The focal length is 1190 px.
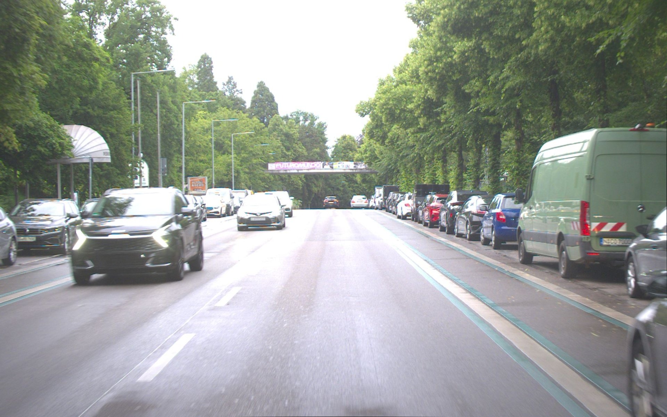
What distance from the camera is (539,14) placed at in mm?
32761

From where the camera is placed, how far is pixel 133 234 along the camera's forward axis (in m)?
20.4

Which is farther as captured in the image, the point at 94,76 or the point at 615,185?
the point at 94,76

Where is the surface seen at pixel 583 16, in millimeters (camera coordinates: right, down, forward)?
(6603, -4881, 31219)

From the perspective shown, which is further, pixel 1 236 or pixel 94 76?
pixel 94 76

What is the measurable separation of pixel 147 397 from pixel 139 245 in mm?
11799

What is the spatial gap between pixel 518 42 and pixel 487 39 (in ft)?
3.04

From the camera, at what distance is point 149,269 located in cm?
2023

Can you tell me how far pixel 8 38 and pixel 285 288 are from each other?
11108 mm

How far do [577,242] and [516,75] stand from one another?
20.1 meters

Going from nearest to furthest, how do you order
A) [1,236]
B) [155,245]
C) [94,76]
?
[155,245]
[1,236]
[94,76]

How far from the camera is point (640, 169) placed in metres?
19.6

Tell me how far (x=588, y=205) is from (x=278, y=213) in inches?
1149

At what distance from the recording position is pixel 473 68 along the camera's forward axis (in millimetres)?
48404

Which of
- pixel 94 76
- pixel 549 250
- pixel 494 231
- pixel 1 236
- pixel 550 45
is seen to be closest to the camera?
pixel 549 250

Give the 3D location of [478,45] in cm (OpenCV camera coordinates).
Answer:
(519, -557, 4189)

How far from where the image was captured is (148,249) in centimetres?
2011

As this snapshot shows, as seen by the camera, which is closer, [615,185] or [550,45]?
[615,185]

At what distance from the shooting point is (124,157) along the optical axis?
61484 mm

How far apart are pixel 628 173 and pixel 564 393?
11.2 meters

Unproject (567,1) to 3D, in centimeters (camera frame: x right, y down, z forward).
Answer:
(624, -533, 3147)

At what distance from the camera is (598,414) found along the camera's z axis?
8.34 metres

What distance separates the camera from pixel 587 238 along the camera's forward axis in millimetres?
19871
